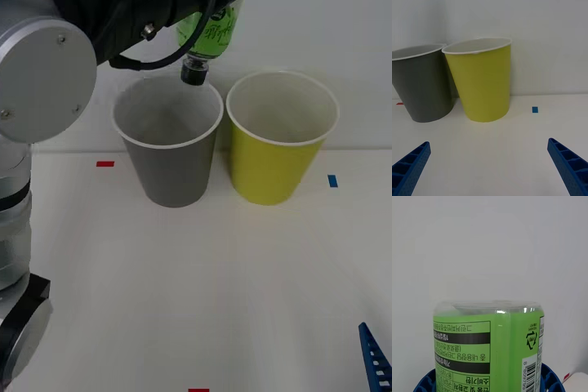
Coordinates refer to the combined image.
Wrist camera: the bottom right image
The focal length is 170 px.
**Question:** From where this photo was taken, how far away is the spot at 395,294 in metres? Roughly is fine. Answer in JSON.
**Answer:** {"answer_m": 0.23}

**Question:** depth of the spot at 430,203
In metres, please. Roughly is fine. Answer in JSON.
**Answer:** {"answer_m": 0.25}

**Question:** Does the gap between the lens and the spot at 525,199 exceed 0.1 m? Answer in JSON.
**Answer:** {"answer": true}

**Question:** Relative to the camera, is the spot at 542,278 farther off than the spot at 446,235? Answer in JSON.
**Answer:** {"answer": true}

